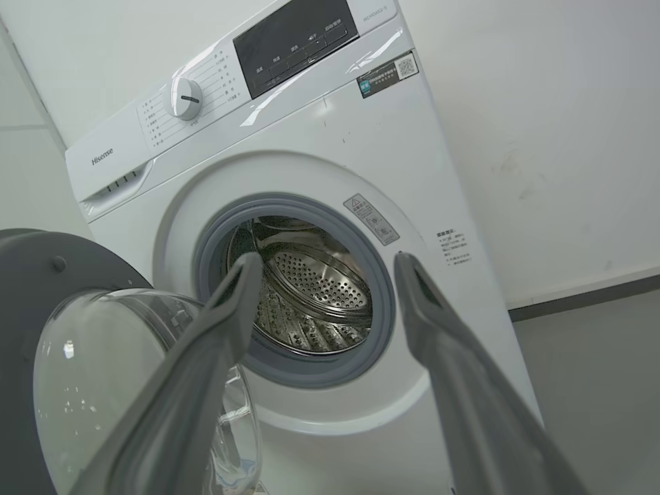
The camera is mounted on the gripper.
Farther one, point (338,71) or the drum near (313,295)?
The drum near (313,295).
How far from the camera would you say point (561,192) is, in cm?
90.5 cm.
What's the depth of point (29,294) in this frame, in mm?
290 mm.
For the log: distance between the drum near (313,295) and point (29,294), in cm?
71.3 cm.
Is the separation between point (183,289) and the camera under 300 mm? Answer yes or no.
No.
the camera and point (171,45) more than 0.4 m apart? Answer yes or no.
Yes.
